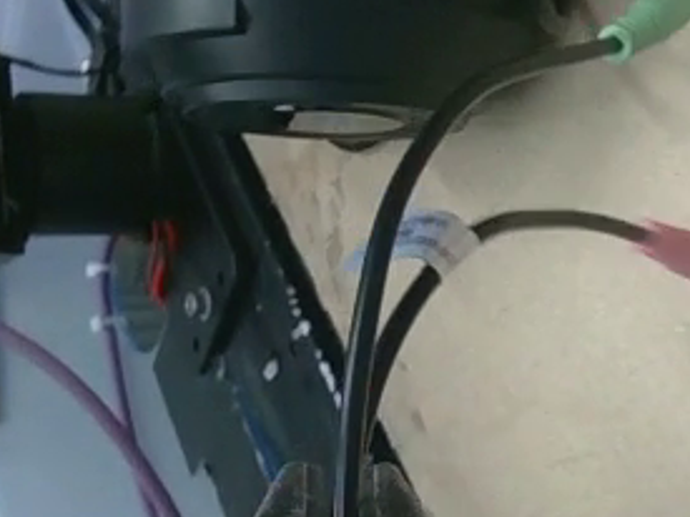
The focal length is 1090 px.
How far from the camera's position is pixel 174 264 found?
0.486 m

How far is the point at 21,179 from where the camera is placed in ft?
1.456

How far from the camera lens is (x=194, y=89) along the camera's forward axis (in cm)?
25.1

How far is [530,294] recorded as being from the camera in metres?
0.291

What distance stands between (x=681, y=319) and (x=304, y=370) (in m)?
0.182

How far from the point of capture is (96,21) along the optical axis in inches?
21.33

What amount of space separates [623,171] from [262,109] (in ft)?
0.282

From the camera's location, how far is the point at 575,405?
0.275 meters

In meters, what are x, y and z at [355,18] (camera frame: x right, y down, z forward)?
(0.002, -0.049, 0.233)

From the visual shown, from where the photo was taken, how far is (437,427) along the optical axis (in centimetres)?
32.9

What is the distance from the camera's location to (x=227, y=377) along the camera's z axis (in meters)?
0.453

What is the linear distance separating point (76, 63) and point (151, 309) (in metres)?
0.186

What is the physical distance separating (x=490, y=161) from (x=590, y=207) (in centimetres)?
4.3

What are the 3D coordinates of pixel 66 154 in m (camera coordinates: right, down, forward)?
(-0.115, -0.042, 0.457)

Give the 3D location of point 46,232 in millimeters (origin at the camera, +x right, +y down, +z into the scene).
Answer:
(-128, -10, 471)

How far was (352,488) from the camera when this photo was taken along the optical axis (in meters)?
0.127

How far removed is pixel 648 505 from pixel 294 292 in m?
0.183

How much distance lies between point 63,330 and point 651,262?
49.8 cm
